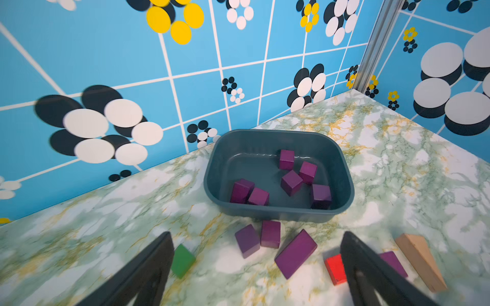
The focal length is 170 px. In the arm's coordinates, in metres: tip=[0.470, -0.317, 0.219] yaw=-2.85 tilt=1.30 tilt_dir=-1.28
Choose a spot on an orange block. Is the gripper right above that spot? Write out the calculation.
Orange block: at (334, 265)
Where the gripper would land: (255, 302)
Gap right in the image ~ 0.113 m
Gap up in the image ~ 0.036 m
Image right, in the arm's axes = (cos(yaw), sin(yaw)) = (cos(-2.85), sin(-2.85)) = (-0.958, -0.287)
Image up, in the arm's axes = (-sin(yaw), cos(yaw)) = (0.287, -0.958)
Move = gap right * image right + gap up * image up = 0.113 * (-0.958, -0.287) + 0.036 * (0.287, -0.958) = (-0.098, -0.067) m
Goal = tip + move = (0.470, -0.317) + (-0.098, -0.067) = (0.372, -0.384) m
Distance to move = sqrt((-0.098)**2 + (-0.067)**2) = 0.119 m
Lined up (within 0.02 m)? 0.119 >= 0.02, so no
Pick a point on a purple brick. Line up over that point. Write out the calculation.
Purple brick: at (302, 246)
Where the gripper would land: (255, 302)
Gap right in the image ~ 0.071 m
Gap up in the image ~ 0.057 m
Image right, in the arm's axes = (cos(yaw), sin(yaw)) = (cos(-2.85), sin(-2.85)) = (-0.958, -0.287)
Image up, in the arm's axes = (-sin(yaw), cos(yaw)) = (0.287, -0.958)
Move = gap right * image right + gap up * image up = 0.071 * (-0.958, -0.287) + 0.057 * (0.287, -0.958) = (-0.052, -0.075) m
Goal = tip + move = (0.470, -0.317) + (-0.052, -0.075) = (0.418, -0.392) m
Distance to move = sqrt((-0.052)**2 + (-0.075)**2) = 0.091 m
Already lined up (within 0.02 m)? 0.091 >= 0.02, so no
